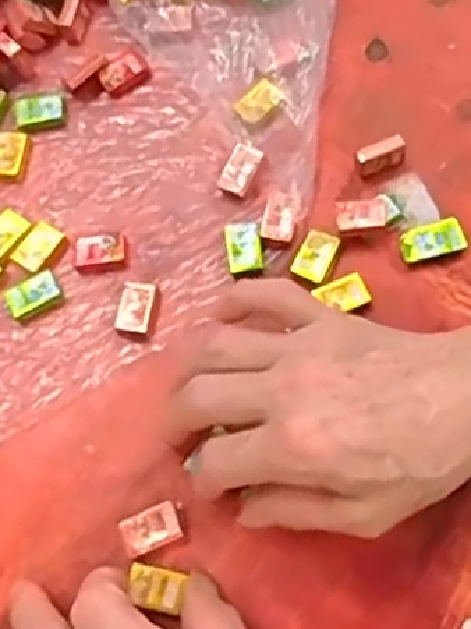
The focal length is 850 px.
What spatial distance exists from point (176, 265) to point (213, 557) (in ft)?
0.462

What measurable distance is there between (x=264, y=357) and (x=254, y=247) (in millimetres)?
92

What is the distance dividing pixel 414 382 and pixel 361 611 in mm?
113

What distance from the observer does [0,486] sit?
0.408m

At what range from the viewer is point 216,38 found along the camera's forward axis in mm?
456

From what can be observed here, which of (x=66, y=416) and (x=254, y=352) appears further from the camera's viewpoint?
(x=66, y=416)

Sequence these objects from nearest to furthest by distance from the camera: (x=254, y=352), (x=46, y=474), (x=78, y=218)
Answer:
(x=254, y=352)
(x=46, y=474)
(x=78, y=218)

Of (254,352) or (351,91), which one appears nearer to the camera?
(254,352)

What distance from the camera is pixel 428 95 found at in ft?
1.475

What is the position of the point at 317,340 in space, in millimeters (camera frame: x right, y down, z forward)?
(33, 11, 345)

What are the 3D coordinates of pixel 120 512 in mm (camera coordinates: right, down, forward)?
(-51, 89, 400)

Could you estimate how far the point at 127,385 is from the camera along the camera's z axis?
41.5 centimetres

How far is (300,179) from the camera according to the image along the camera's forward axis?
0.430m

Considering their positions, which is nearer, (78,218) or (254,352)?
(254,352)

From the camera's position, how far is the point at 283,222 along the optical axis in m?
0.422

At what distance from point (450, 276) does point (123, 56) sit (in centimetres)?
21.5

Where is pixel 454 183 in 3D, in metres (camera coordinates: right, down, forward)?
(0.113, -0.068, 0.429)

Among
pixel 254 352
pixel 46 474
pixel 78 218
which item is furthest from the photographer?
pixel 78 218

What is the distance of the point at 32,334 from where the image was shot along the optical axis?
43.1cm

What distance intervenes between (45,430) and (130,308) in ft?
0.223

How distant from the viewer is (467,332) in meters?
0.343

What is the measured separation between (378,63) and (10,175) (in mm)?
207

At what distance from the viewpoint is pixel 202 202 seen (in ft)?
1.445
